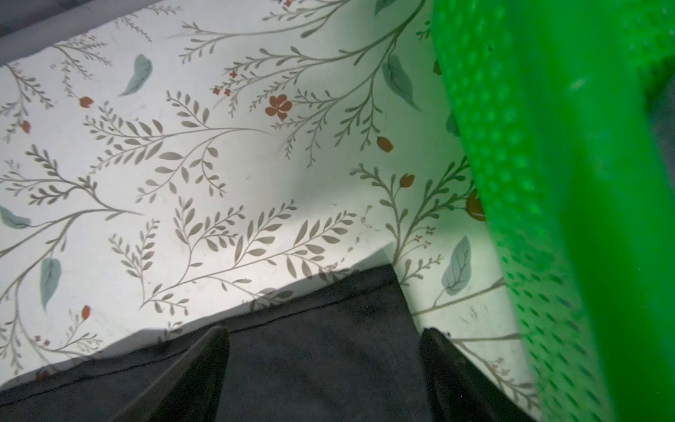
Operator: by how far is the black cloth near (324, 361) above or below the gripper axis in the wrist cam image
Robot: Down 5.1 centimeters.
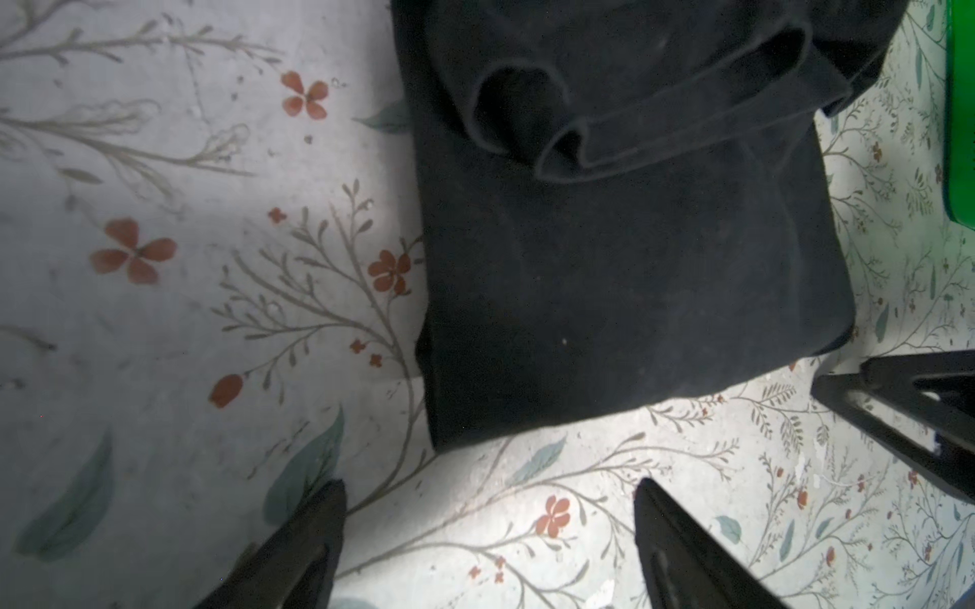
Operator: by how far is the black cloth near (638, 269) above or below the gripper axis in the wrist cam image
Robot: Up 4.7 centimeters.
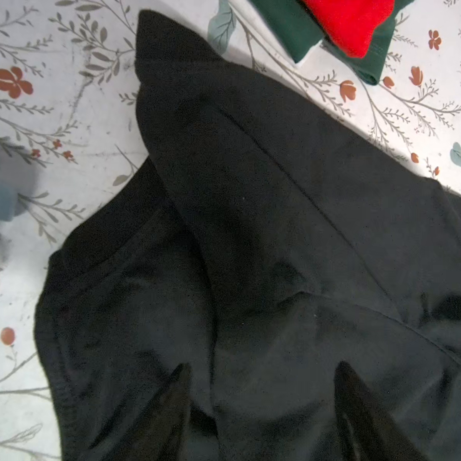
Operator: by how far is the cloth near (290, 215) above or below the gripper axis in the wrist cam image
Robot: Up 2.3 centimeters.
